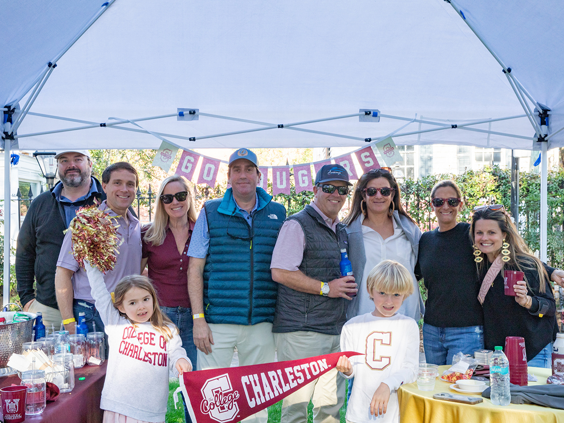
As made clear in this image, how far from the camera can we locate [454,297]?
11.5 ft

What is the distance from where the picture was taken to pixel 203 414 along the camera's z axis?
2.71 m

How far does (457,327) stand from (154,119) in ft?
10.4

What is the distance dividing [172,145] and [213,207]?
1.38 metres

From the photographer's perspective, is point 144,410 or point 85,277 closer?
point 144,410

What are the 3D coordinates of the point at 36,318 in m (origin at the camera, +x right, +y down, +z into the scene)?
(-1.53, 0.67, 3.06)

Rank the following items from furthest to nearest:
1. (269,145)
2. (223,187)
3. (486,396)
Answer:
1. (223,187)
2. (269,145)
3. (486,396)

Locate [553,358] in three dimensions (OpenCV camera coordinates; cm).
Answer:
(161, 88, 293)

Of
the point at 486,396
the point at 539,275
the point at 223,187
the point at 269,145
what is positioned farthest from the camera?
the point at 223,187

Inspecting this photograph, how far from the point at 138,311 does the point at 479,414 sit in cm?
193

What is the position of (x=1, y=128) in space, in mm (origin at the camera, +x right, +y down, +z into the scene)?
(-2578, -765, 4505)

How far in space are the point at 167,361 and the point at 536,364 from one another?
249 cm

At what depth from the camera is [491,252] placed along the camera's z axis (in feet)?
11.4

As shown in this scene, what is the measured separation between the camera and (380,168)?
12.6 ft

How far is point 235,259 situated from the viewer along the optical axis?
358 cm

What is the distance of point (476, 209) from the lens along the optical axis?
361 cm

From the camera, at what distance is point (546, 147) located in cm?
464

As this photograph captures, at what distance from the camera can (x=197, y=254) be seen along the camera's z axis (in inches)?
142

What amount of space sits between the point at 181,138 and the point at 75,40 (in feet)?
4.22

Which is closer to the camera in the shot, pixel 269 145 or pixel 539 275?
pixel 539 275

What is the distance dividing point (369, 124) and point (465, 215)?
13.4 ft

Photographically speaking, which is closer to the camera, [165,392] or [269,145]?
[165,392]

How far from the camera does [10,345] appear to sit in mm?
2703
